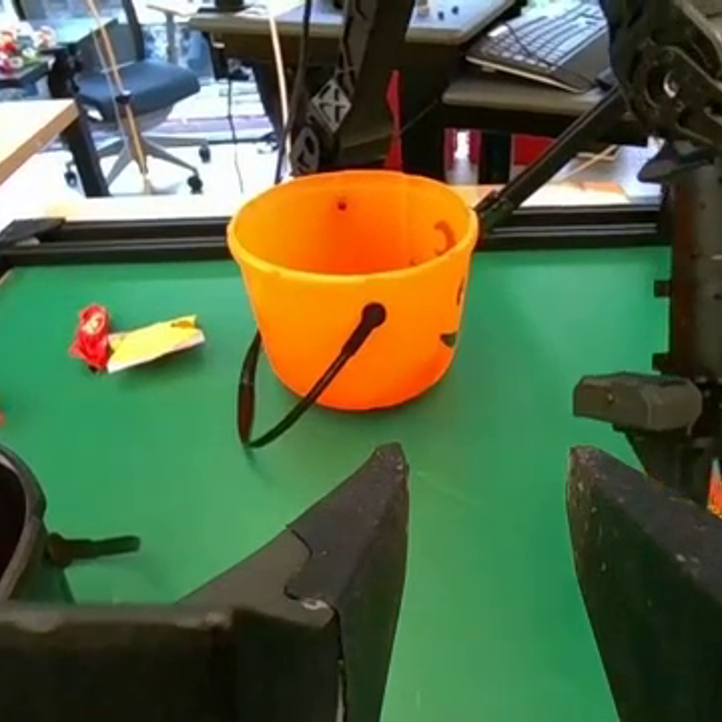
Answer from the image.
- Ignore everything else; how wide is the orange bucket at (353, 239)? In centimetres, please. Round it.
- 15 cm.
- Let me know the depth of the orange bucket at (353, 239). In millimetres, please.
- 561 mm.
